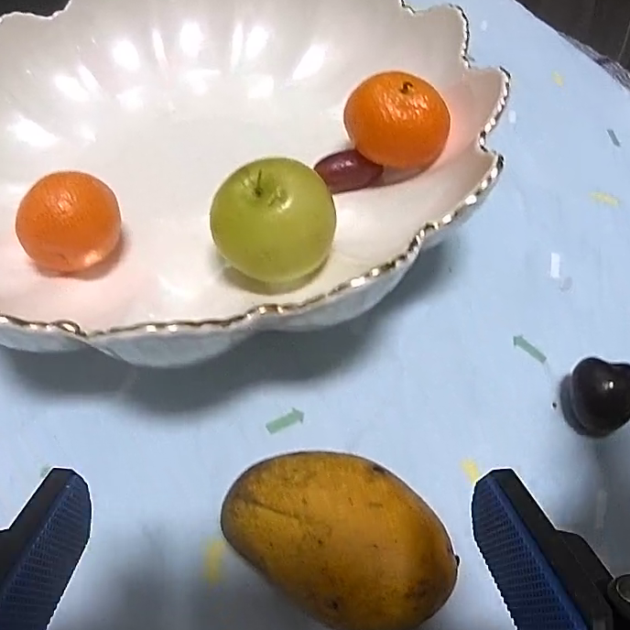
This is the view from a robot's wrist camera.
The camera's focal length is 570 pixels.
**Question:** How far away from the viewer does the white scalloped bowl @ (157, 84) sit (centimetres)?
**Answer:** 31.0 centimetres

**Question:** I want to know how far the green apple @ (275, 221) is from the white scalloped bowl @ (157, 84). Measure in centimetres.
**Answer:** 16.9 centimetres

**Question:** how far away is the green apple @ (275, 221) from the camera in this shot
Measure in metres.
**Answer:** 0.199 metres

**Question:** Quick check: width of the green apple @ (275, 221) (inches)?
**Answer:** 1.8 inches

